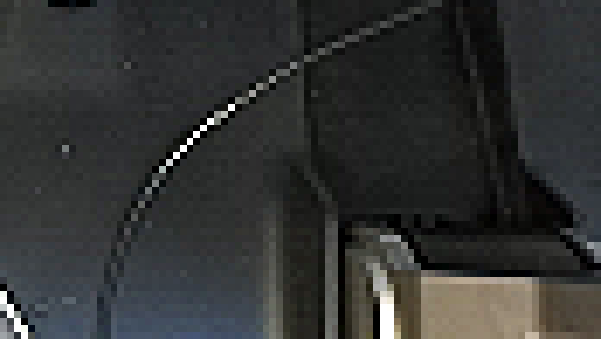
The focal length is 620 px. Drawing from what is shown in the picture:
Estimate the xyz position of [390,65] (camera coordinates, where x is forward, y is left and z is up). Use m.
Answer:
(0.546, -0.078, 0.091)

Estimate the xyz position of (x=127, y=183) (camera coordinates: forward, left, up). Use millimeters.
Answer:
(401, 113, -9)

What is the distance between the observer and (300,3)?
535mm

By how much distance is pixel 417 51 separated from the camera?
22.14 inches

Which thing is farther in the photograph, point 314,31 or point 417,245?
point 314,31

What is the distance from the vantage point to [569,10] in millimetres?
592

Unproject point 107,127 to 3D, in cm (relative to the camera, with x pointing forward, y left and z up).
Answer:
(40.5, 12.8, 2.7)

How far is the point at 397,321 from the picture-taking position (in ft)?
1.142

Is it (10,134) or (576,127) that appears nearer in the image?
(10,134)

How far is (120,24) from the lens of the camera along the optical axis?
0.426 metres

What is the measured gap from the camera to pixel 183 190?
1.357ft

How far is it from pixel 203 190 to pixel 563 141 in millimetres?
324

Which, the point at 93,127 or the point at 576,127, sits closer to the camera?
the point at 93,127

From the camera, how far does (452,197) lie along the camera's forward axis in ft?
1.705

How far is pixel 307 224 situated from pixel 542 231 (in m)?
0.161

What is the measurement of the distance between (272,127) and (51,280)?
18.1 centimetres

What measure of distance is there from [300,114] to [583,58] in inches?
11.61

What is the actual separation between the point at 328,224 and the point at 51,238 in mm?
173

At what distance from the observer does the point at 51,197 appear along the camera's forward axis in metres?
0.382

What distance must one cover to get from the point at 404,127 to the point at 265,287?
0.195 metres

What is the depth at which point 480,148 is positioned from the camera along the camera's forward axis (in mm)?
548
